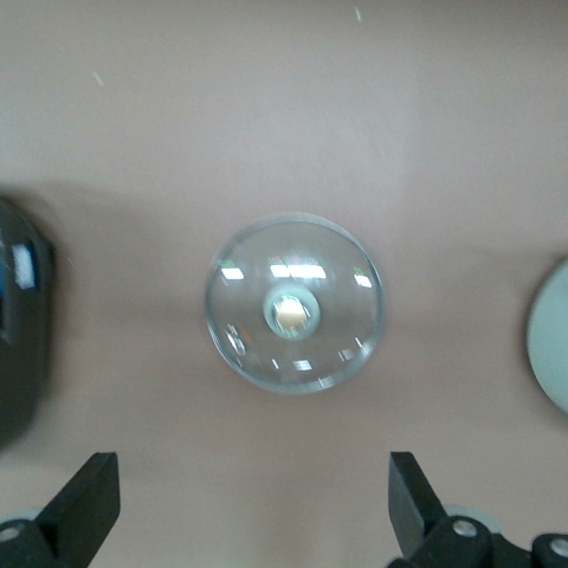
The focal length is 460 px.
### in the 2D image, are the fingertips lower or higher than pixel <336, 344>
lower

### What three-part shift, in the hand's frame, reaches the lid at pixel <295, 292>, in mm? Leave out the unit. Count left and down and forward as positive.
(-24, -21, 422)

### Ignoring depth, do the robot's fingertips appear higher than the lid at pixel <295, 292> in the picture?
no

